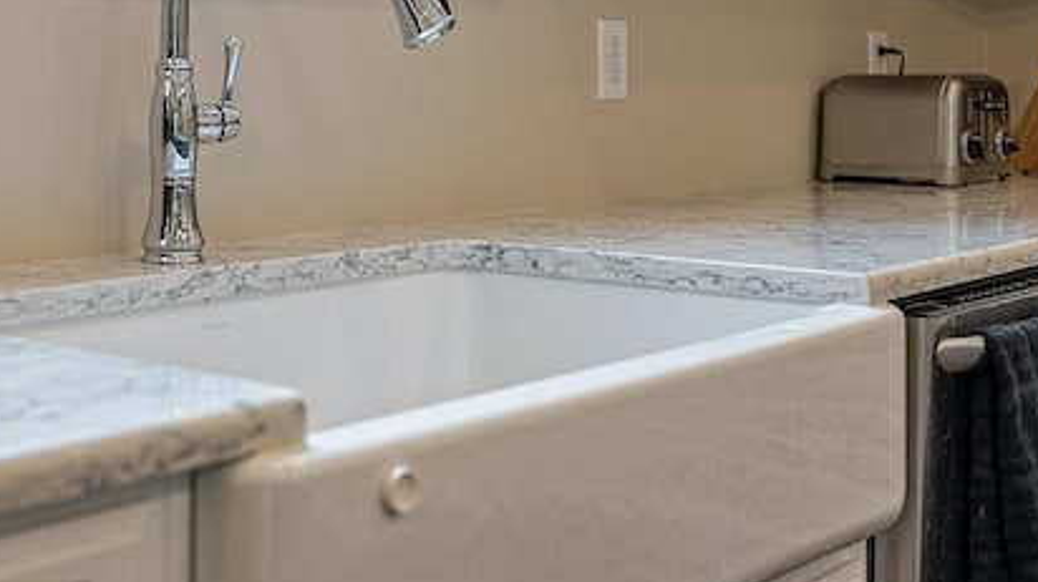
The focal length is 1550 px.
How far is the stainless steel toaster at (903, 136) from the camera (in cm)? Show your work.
Edges: (816, 132), (1011, 132)
True size ≈ 30.6 cm
Size in the image = 1011 − 816 = 195 px
Distance from the camera = focal length × true size / size in the image = 1550 × 30.6 / 195 = 243.2 cm
